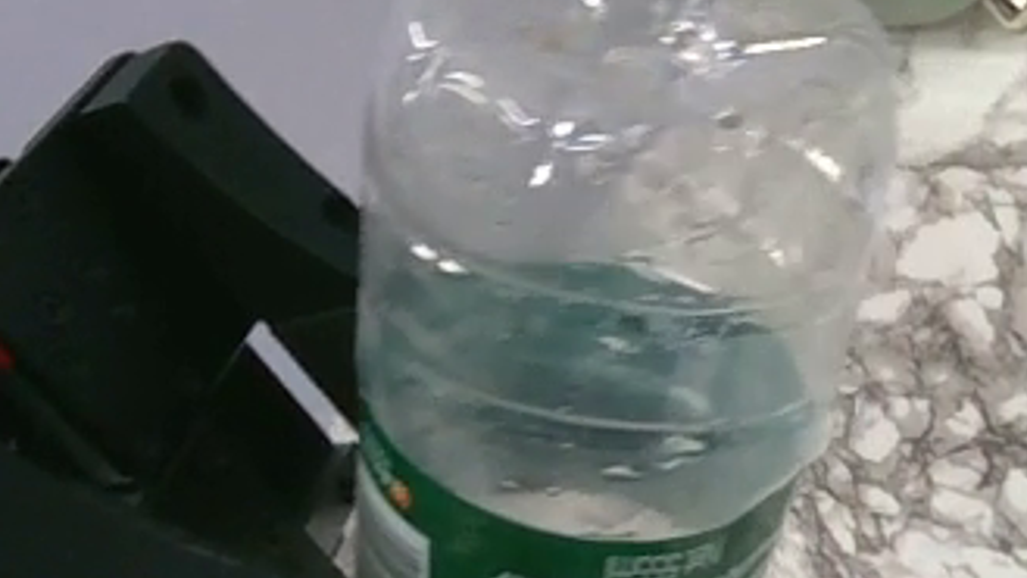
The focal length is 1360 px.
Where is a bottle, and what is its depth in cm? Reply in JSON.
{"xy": [632, 101], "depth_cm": 15.2}
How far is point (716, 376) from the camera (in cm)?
16.3
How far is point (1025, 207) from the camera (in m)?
0.620
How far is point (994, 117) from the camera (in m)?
0.657
